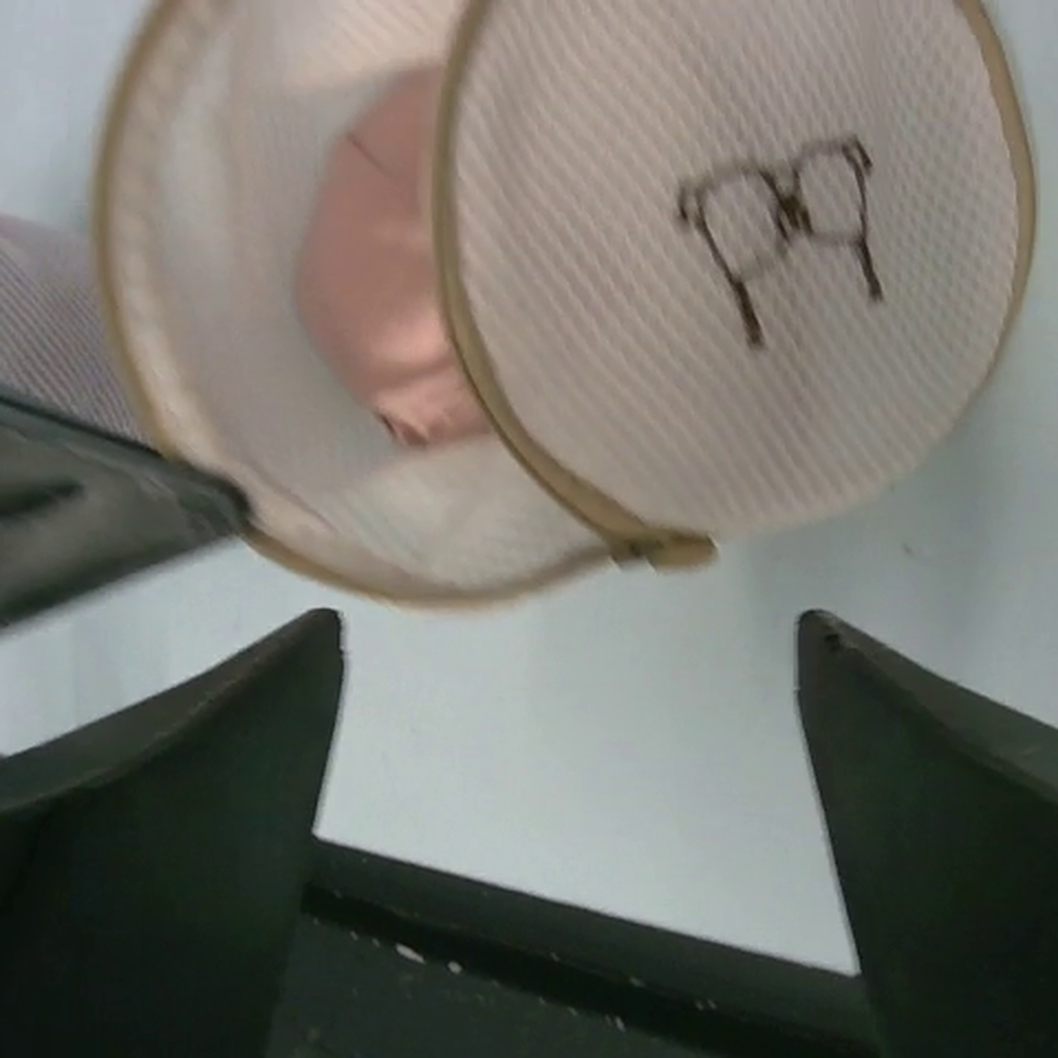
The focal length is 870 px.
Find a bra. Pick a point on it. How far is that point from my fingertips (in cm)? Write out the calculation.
Where the fingertips would meet: pixel (567, 632), depth ≈ 14.9 cm
Bra: pixel (378, 287), depth ≈ 21.0 cm
Forward = object depth - fingertip depth = 21.0 - 14.9 = 6.1 cm
Right of the fingertips ≈ -4.7 cm
Down from the fingertips ≈ -7.7 cm
Distance = √(forward² + right² + down²) = √(6.1² + (-4.7)² + (-7.7)²) = 10.9 cm
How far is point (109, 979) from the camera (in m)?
0.076
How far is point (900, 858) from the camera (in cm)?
10.3
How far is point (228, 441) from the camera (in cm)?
20.5
